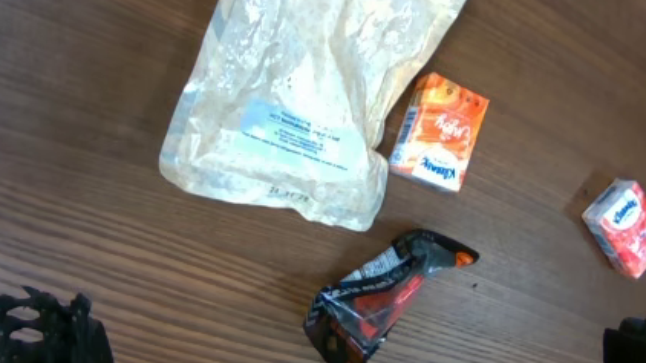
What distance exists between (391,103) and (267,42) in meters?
0.09

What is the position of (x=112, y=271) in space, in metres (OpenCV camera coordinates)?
(-0.128, 0.055, 0.317)

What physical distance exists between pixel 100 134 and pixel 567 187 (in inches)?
14.46

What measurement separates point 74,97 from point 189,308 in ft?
0.48

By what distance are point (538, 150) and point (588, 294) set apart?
0.15m

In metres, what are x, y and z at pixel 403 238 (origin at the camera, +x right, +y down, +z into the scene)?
(0.060, 0.041, 0.363)

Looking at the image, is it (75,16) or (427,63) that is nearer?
(75,16)

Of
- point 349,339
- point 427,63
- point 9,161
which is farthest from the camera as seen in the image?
point 427,63

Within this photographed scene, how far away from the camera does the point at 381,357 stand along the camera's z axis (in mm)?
377

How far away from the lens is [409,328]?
0.38 m

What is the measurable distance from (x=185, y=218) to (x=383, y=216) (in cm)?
13.9

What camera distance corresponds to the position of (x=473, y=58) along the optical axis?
38.4 cm

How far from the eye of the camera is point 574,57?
414mm

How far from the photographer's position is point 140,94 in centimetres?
31.4

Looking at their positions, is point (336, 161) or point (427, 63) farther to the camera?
point (427, 63)

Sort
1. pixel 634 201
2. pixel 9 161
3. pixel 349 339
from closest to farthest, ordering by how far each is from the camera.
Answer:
1. pixel 9 161
2. pixel 349 339
3. pixel 634 201

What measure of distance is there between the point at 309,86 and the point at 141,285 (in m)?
0.16

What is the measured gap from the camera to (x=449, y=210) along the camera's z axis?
0.39 m

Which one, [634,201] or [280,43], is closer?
[280,43]

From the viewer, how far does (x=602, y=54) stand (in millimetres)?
423

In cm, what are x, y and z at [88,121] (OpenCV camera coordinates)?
(-13.9, -3.6, 30.7)

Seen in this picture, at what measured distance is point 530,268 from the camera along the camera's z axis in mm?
414

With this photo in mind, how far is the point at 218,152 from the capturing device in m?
0.31
